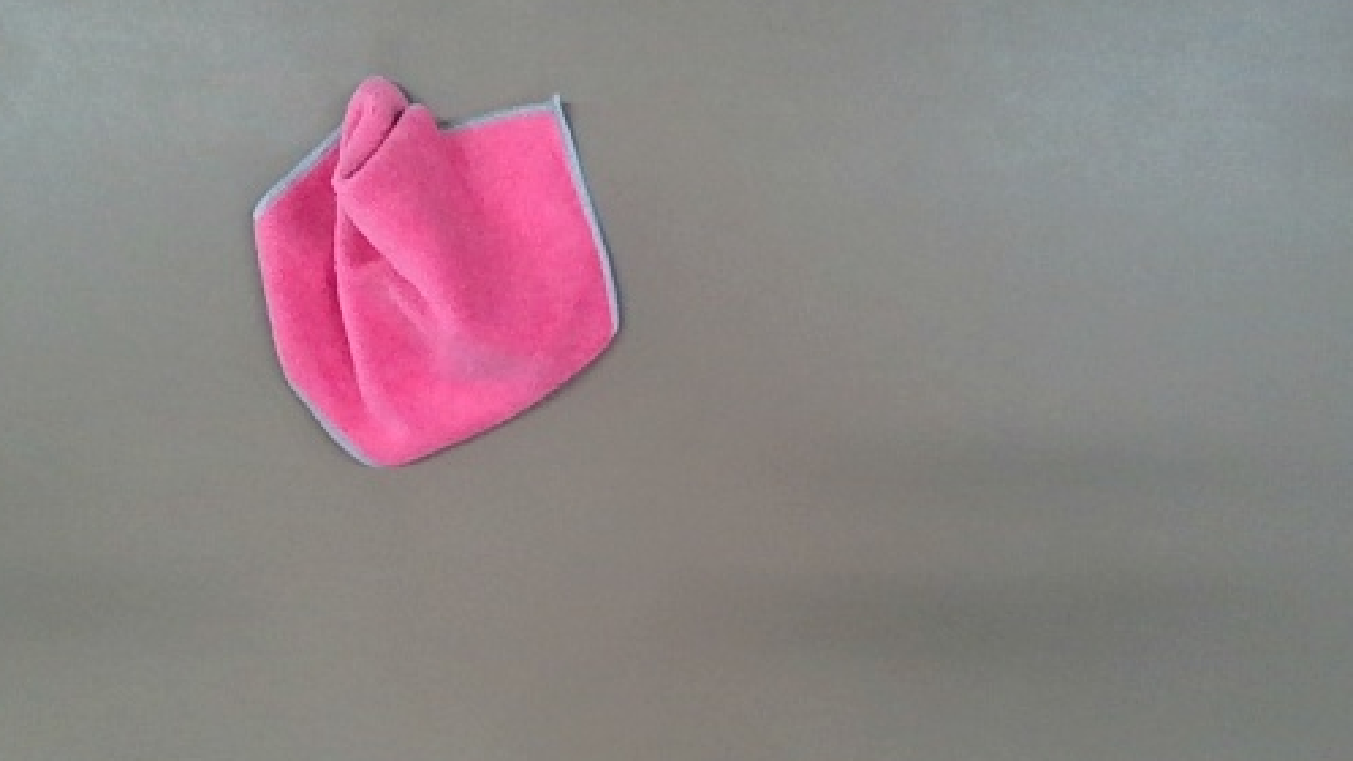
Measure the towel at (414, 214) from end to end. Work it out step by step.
Actual size ≈ 18.7 cm
Opposite edges: (374, 81), (481, 431)
Size in pixels = √((481 − 374)² + (431 − 81)²) = 366 px
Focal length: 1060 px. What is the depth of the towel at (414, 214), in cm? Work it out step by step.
Depth = focal length × actual size / size in pixels = 1060 × 18.7 / 366 = 54.2 cm
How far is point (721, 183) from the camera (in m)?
0.548
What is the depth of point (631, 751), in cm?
62.2
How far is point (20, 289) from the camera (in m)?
0.560
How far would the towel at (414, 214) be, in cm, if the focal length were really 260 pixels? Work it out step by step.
Depth = focal length × actual size / size in pixels = 260 × 18.7 / 366 = 13.3 cm
